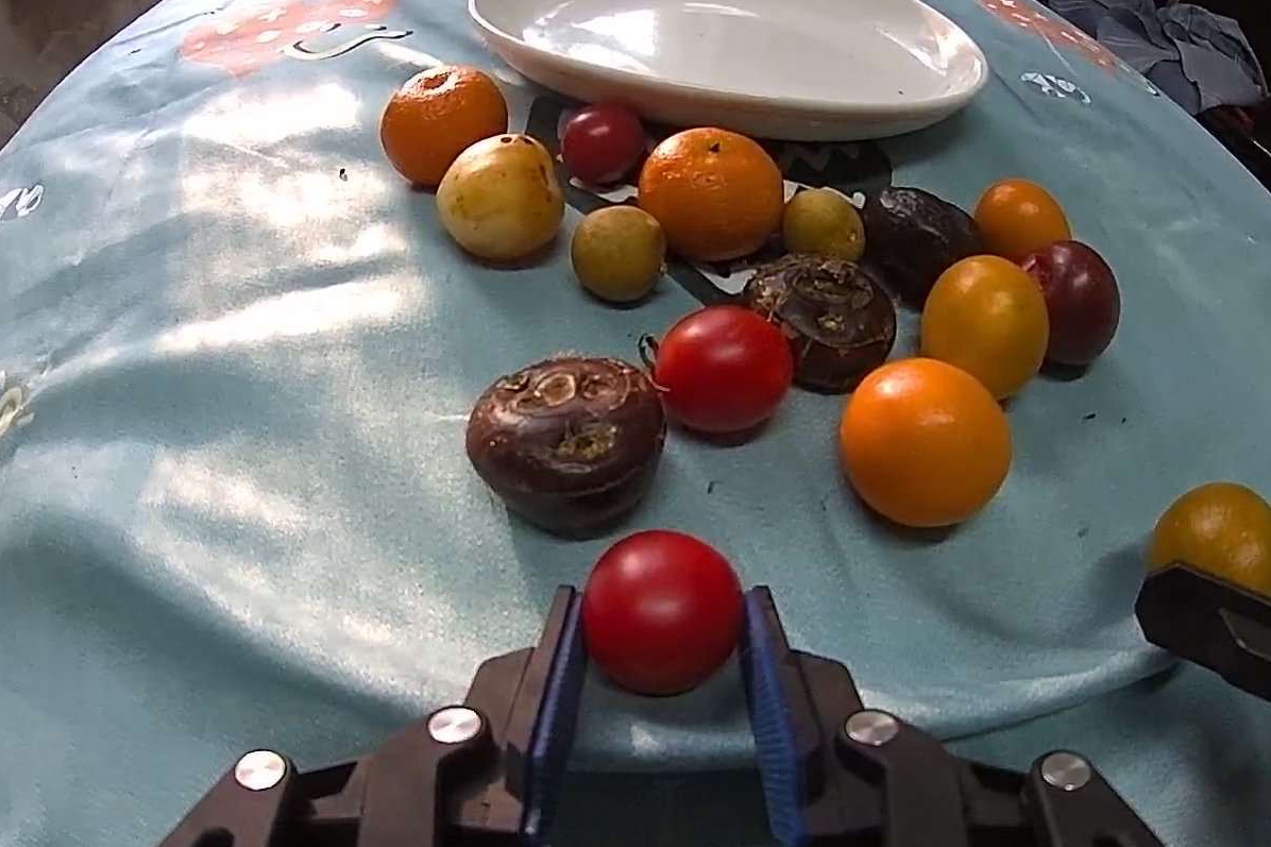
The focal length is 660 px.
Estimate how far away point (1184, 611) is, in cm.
9.6
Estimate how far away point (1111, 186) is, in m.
0.26
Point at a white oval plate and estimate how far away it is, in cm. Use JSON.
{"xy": [935, 72], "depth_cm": 28.0}
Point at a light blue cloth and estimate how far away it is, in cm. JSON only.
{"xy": [182, 357], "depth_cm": 16.1}
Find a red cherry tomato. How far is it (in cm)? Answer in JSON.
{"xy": [660, 610], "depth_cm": 10.7}
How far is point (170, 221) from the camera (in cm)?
19.7
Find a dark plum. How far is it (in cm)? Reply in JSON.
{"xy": [1077, 300], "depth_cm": 16.0}
